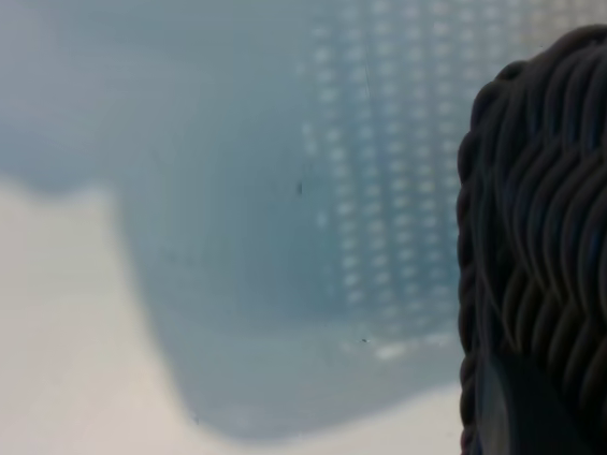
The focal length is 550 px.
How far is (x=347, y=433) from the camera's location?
0.786ft

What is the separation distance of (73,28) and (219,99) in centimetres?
5.0

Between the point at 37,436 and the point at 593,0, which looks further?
the point at 593,0

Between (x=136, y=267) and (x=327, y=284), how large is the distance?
7.4 cm

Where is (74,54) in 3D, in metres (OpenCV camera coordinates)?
(-0.070, -0.053, 0.171)

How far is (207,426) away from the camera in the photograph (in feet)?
0.690

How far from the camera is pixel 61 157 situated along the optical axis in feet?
0.570

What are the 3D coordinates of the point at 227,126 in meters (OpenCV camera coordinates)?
(-0.027, -0.036, 0.195)

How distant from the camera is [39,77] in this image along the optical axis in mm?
167

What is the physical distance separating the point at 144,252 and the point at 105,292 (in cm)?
1.8

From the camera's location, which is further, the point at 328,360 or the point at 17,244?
the point at 328,360

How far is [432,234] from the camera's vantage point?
24.1cm

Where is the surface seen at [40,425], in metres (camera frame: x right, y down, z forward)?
(-0.085, 0.064, 0.184)

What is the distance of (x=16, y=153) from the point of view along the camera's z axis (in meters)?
0.168

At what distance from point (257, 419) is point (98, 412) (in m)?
0.059

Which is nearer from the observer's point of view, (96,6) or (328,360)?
(96,6)

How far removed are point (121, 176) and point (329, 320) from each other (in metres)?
0.099

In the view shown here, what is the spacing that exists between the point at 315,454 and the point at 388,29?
174 mm

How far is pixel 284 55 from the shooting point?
0.200 meters

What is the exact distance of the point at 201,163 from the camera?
19.4cm

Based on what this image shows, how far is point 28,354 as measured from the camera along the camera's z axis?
0.179 metres
